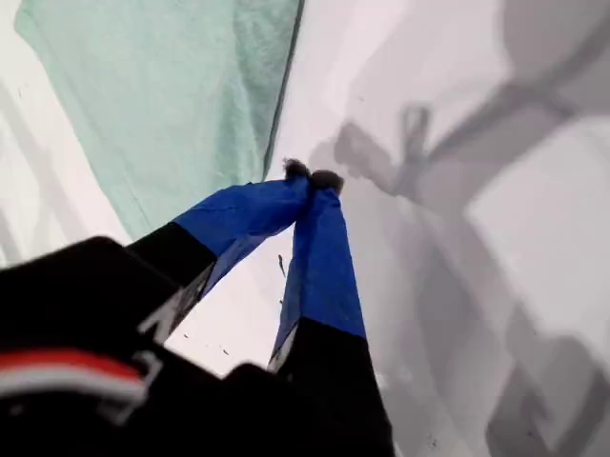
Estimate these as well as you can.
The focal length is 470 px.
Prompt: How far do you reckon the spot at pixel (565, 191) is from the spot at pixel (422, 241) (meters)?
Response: It comes to 0.051 meters.

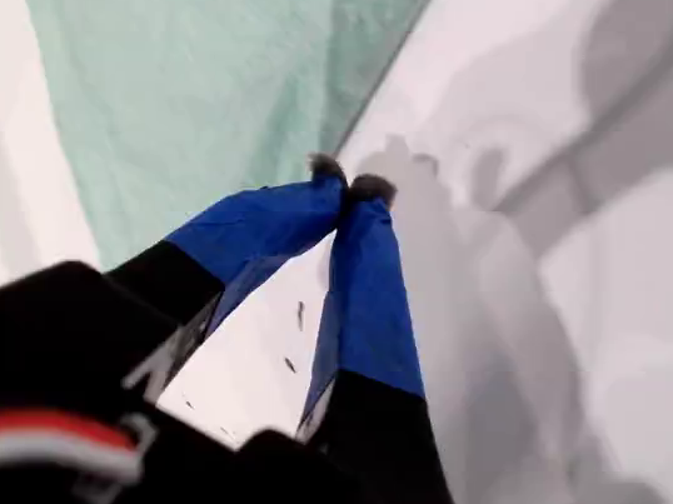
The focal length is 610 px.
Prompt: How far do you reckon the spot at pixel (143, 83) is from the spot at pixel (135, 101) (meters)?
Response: It comes to 0.011 meters.

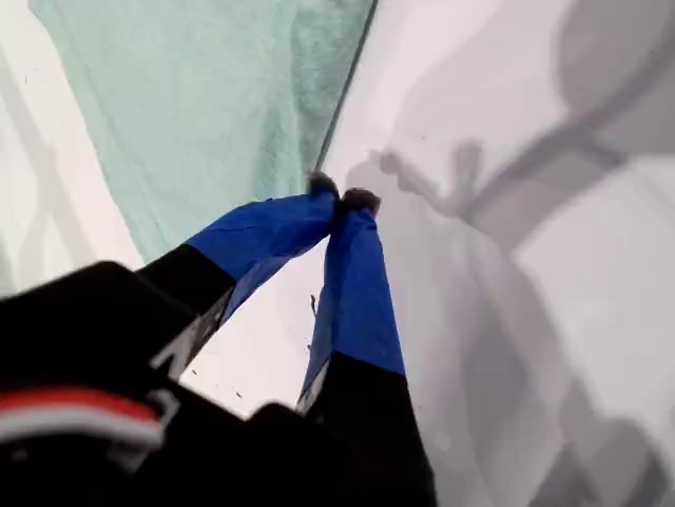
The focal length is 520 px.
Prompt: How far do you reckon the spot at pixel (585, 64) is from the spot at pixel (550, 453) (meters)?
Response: It comes to 0.121 meters.

